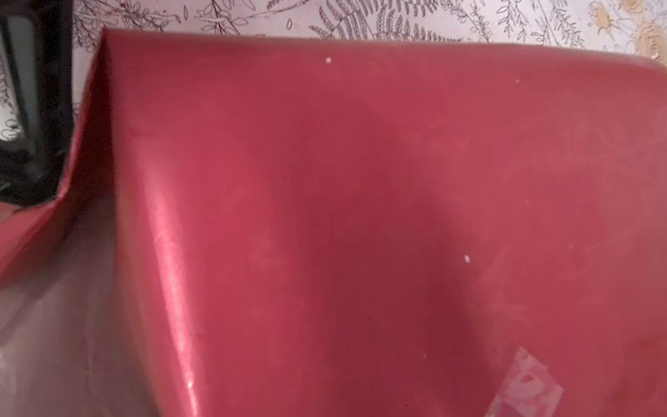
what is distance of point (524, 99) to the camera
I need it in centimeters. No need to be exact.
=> Around 14 centimeters.
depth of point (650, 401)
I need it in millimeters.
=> It's 147 millimeters away.
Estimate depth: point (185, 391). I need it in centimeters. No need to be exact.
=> Depth: 8 centimeters.
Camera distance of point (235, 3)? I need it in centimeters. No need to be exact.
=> Estimated at 19 centimeters.
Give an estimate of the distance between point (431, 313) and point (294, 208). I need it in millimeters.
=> I'd say 44 millimeters.
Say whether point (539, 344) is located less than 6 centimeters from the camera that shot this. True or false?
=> false
